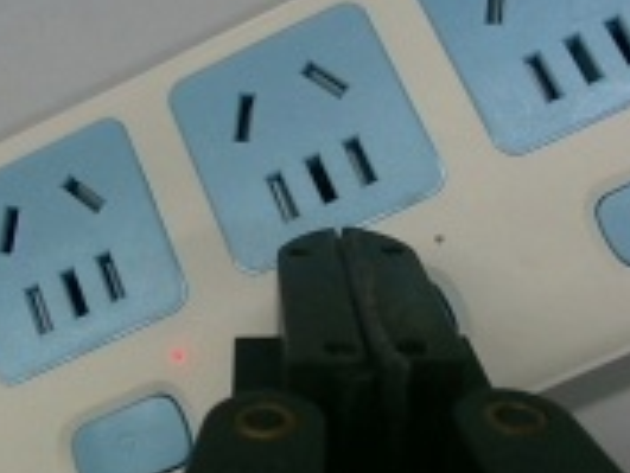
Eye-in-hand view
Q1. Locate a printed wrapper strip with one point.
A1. I can't answer that: there isn't a printed wrapper strip in the photo.

